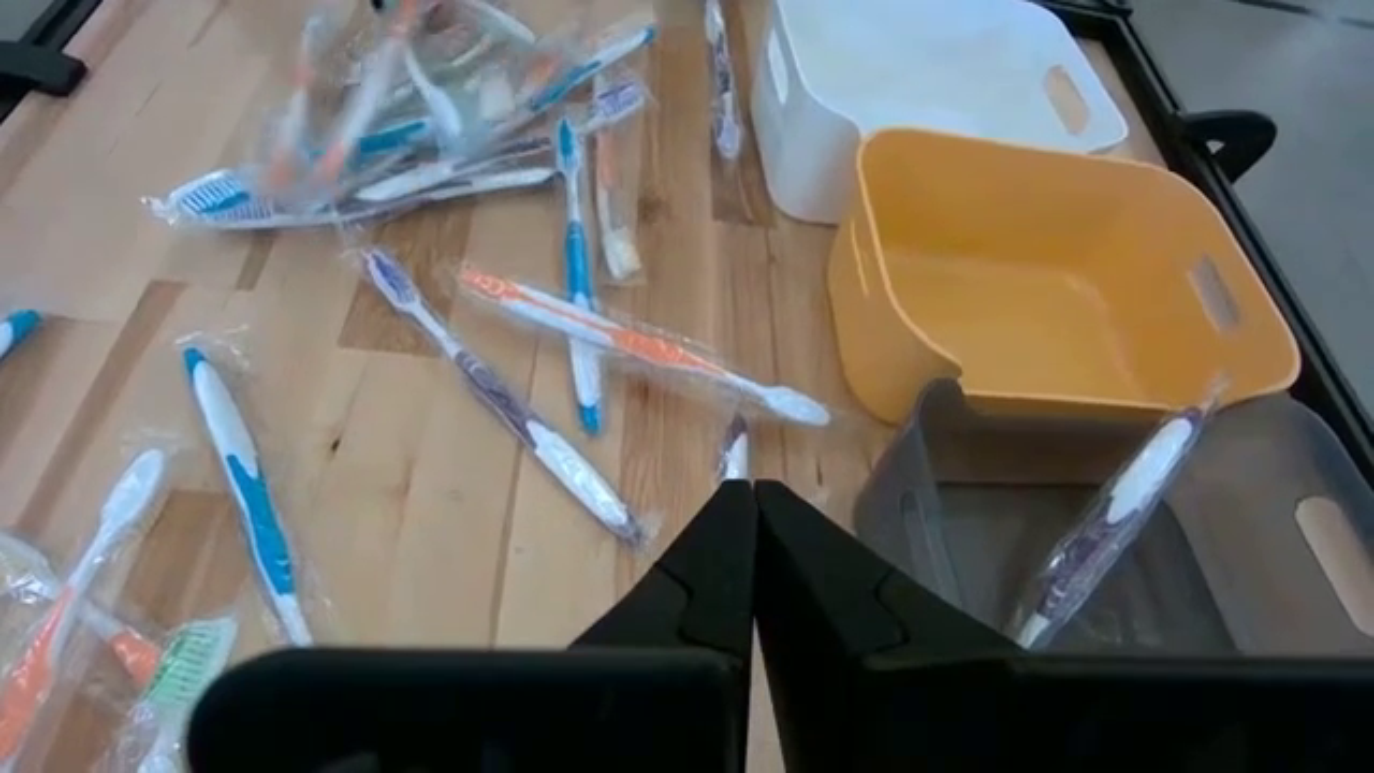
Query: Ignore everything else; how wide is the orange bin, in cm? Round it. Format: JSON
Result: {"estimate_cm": 21}
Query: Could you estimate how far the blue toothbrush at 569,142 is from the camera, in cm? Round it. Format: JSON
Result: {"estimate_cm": 40}
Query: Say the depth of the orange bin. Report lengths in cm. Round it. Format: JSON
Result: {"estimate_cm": 43}
